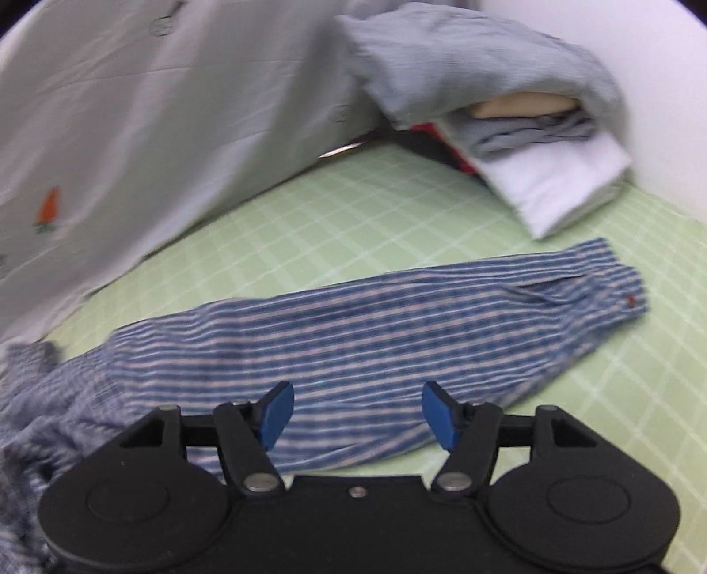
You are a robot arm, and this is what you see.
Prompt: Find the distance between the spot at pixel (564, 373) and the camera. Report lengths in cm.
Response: roughly 19.2 cm

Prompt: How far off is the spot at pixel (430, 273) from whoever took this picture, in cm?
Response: roughly 26.0 cm

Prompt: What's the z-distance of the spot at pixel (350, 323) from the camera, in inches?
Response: roughly 9.6 in

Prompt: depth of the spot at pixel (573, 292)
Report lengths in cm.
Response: roughly 22.0 cm

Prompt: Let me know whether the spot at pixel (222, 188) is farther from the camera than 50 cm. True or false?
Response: false

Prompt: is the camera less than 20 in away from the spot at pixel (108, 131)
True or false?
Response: true

